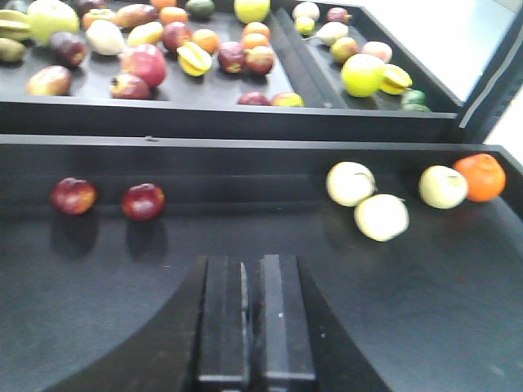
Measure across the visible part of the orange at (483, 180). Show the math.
True span ≈ 9.0 cm
Edges: (472, 155), (492, 198)
Apparent span = √((492 − 472)² + (198 − 155)²) = 47 px
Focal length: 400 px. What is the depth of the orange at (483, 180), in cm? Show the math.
Distance = focal length × true span ÷ apparent span = 400 × 9.0 ÷ 47 = 76.6 cm
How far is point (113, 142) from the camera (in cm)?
67.0
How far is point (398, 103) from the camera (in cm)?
106.2
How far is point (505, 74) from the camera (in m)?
0.770
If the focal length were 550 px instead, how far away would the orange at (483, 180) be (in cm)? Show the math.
Distance = focal length × true span ÷ apparent span = 550 × 9.0 ÷ 47 = 105.3 cm
